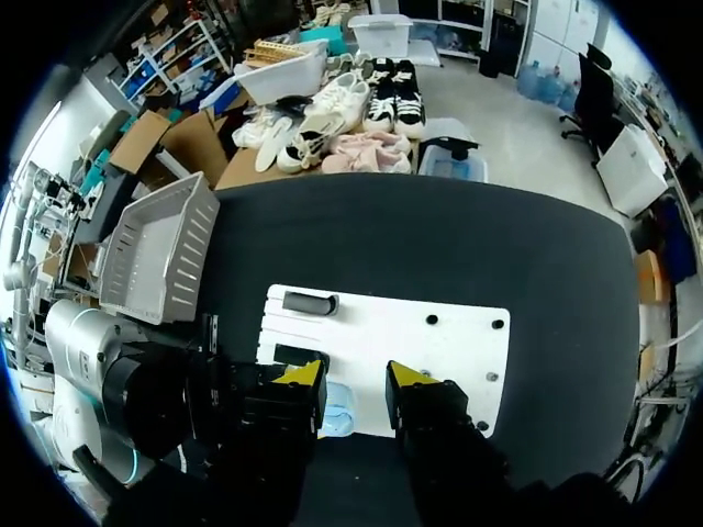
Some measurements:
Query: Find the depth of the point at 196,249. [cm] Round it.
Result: About 30 centimeters
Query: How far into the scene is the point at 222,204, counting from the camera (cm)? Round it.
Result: About 36 centimeters
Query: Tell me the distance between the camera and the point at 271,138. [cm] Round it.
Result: About 68 centimeters
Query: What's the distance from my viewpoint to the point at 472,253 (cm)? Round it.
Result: About 26 centimeters
